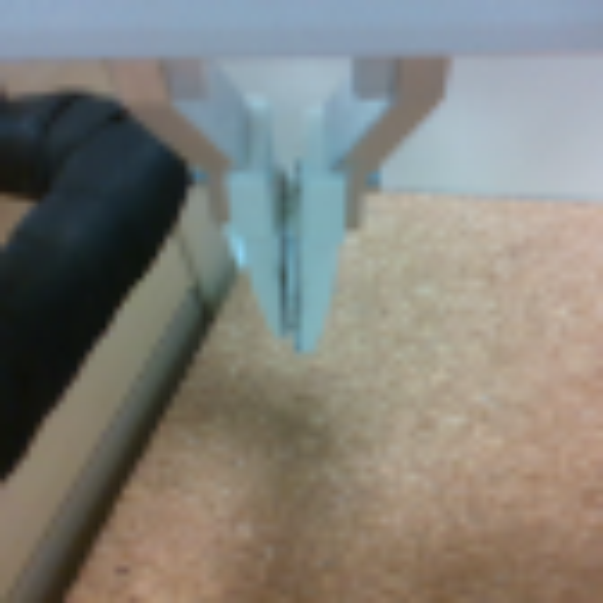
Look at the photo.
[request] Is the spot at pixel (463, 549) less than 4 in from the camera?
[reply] No
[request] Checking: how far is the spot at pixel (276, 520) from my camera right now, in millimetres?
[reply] 285 mm
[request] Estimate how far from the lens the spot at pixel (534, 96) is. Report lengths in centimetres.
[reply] 35.7 cm
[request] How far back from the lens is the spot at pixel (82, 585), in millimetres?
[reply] 278 mm
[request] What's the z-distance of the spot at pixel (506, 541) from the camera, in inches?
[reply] 10.5 in
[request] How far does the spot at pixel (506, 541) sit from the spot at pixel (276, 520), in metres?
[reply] 0.083 m
